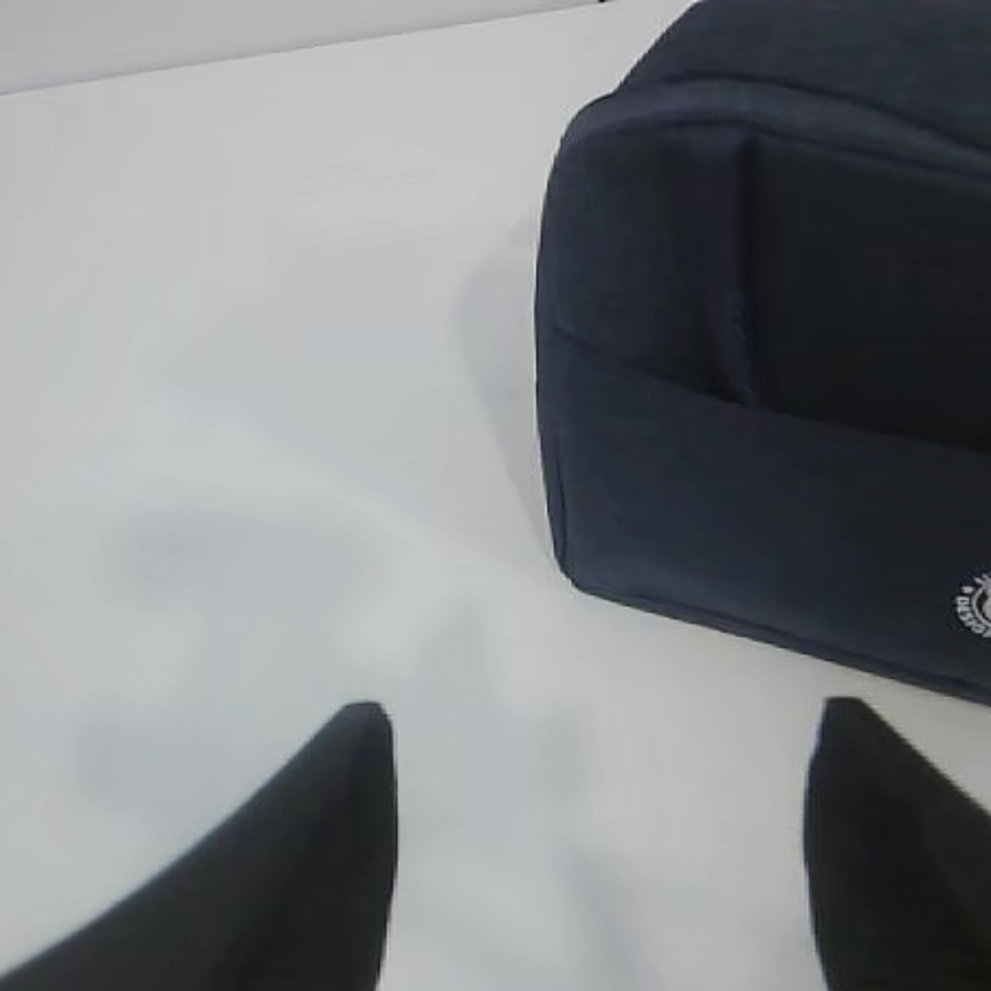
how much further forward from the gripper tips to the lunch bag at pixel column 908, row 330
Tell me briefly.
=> Still 0.165 metres.
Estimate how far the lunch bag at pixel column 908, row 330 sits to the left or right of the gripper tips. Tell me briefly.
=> About 0.079 metres right, I think.
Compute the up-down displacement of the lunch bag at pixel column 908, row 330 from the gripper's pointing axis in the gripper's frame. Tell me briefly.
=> 0.013 metres up in the wrist view.
